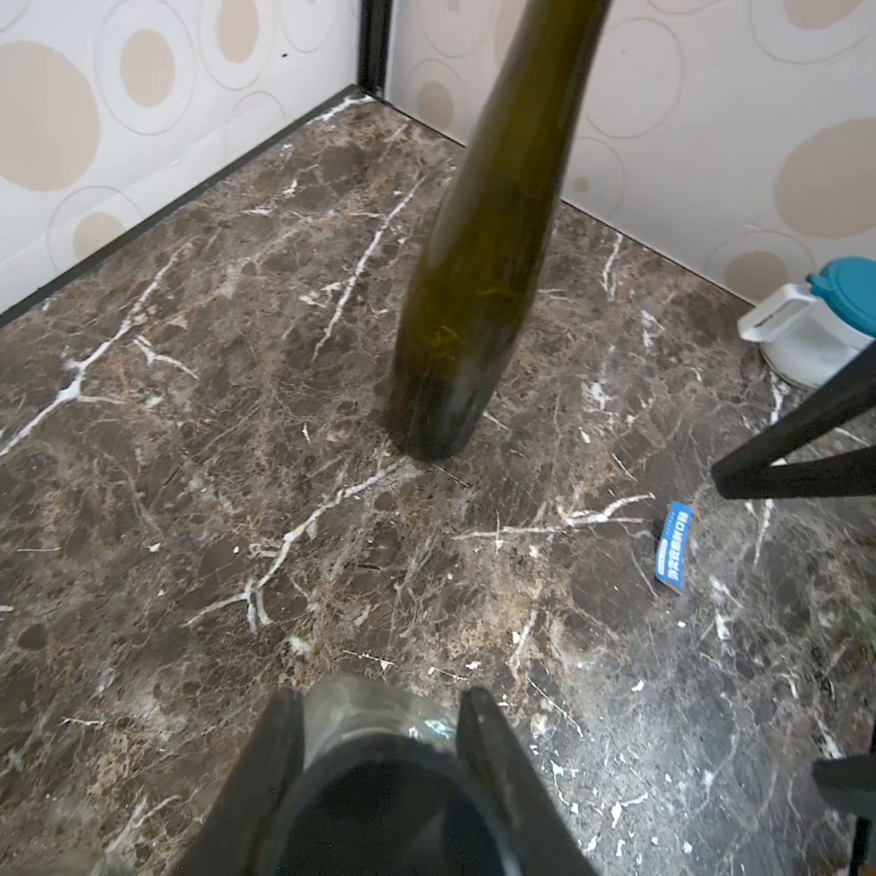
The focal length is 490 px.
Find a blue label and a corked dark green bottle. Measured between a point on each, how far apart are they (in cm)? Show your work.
Blue label: at (682, 515), depth ~ 38.3 cm
Corked dark green bottle: at (468, 302), depth ~ 26.0 cm
Gap in the image plane ~ 22.8 cm
Depth gap = 38.3 - 26.0 = 12.3 cm
Straight-line distance = sqrt(gap in the image plane**2 + depth gap**2) = sqrt(22.8**2 + 12.3**2) = 25.9 cm
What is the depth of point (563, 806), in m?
0.298
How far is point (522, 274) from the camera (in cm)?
24.9
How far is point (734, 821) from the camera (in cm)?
30.2
